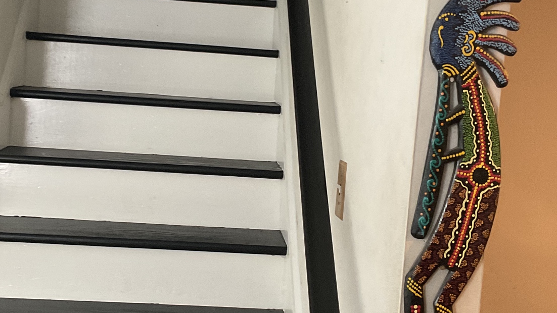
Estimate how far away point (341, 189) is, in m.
1.682
